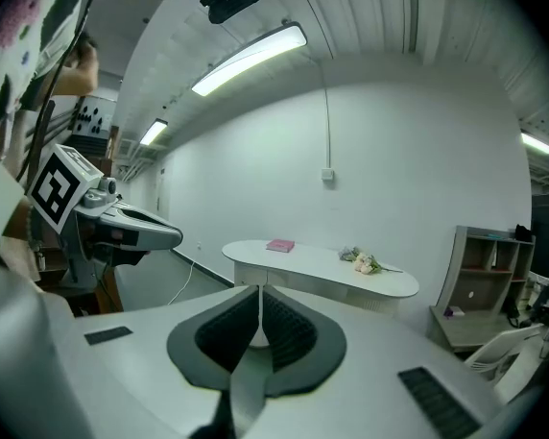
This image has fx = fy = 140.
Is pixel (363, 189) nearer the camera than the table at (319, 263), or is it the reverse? The table at (319, 263).
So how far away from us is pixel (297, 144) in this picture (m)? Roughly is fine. 1.17 metres.
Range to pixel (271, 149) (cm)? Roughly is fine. 130 centimetres.
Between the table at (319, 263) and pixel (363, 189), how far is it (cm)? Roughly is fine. 60 centimetres.
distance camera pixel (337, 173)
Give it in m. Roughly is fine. 1.01 metres.
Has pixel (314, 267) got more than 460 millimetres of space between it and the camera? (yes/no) Yes.
